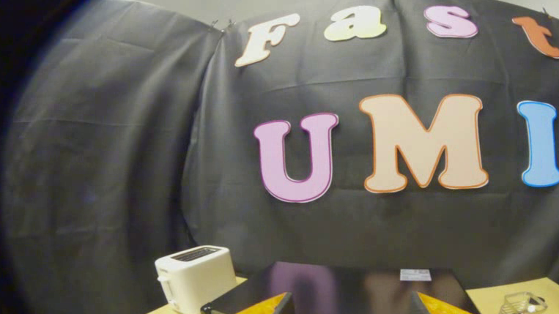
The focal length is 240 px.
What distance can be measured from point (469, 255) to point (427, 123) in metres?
0.48

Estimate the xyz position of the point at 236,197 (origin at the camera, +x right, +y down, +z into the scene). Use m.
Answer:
(-0.171, 0.168, 0.911)

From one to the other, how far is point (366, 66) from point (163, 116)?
0.85 meters

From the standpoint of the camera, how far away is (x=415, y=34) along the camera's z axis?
656 millimetres

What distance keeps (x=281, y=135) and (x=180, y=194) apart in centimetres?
54.4

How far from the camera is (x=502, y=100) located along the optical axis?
47.8 centimetres

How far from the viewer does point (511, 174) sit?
44.2 centimetres

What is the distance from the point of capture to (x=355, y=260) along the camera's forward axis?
650 mm

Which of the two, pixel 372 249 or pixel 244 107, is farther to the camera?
pixel 244 107

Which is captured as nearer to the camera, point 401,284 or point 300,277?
point 401,284

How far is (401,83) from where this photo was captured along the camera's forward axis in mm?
652

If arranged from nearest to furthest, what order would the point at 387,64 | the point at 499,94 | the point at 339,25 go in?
the point at 499,94, the point at 387,64, the point at 339,25

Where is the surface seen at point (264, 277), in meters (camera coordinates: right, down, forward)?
(-0.039, 0.234, 0.371)

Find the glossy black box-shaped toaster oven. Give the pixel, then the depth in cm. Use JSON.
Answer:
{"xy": [342, 294], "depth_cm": 27.4}

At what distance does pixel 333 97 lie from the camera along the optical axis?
76.8 centimetres

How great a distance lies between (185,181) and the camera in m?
1.01

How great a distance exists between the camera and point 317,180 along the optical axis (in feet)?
2.47

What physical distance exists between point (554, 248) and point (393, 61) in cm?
90.3
